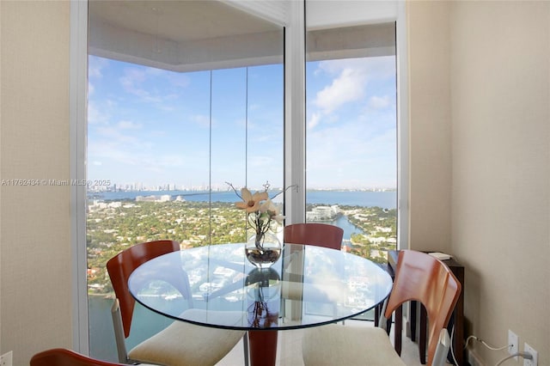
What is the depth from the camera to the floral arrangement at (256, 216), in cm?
140.9
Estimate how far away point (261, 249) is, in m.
1.46
